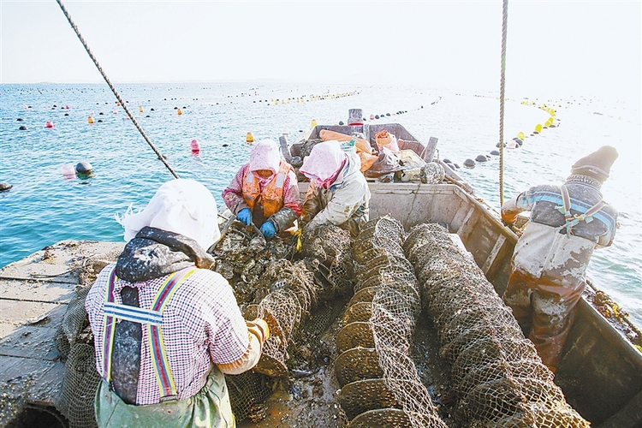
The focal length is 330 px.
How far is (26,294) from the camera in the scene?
13.1ft

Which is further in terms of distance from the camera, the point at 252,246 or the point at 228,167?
the point at 228,167

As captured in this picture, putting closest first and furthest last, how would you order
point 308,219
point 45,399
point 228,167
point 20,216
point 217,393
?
point 217,393
point 45,399
point 308,219
point 20,216
point 228,167

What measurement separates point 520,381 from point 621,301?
762 cm

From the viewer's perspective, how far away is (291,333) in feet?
9.61

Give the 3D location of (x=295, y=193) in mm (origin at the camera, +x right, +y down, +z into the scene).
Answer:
(-361, -300, 4676)

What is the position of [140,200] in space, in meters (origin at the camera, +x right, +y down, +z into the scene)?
(-7.17, -0.53, 13.03)

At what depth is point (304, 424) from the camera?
2.60 m

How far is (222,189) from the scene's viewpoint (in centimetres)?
1415

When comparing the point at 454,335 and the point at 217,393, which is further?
the point at 454,335

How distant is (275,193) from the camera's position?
4.64 m

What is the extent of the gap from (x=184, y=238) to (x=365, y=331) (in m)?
1.64

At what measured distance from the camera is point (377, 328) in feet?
8.64

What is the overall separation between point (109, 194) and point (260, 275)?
494 inches

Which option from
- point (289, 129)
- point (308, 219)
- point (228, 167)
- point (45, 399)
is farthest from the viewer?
point (289, 129)

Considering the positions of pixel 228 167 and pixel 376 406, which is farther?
pixel 228 167

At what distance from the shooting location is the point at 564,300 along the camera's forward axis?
11.4 feet

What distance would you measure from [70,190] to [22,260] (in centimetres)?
1074

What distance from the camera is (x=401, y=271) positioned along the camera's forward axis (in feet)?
11.2

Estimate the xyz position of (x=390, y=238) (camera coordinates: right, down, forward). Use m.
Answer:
(0.87, 0.30, 4.07)

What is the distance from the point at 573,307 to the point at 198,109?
1916 inches

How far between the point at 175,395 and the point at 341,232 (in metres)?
2.74

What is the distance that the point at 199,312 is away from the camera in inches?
62.4
